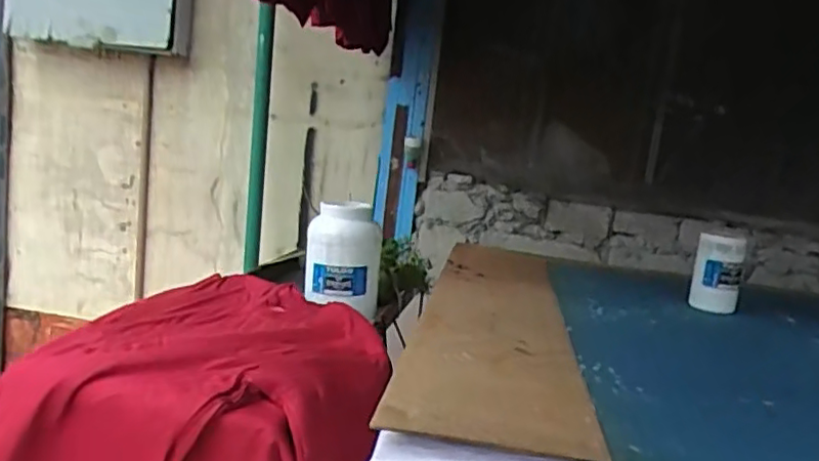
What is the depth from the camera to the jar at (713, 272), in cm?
139.6
